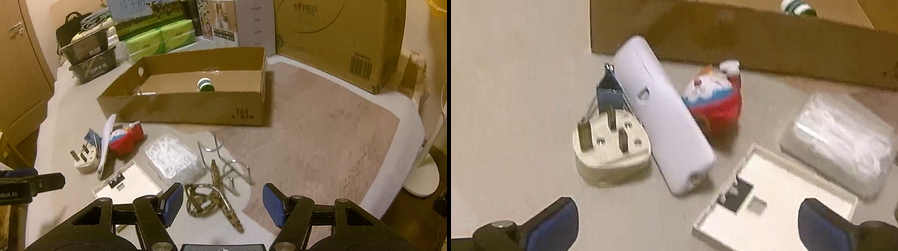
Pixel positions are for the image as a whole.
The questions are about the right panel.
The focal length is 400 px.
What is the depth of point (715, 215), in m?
0.252
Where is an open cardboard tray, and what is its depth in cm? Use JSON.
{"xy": [754, 46], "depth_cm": 35.1}
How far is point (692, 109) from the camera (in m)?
0.280
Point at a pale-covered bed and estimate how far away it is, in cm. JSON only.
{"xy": [475, 68], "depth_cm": 32.9}
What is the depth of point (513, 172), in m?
0.255
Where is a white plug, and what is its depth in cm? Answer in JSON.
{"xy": [612, 148], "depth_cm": 26.0}
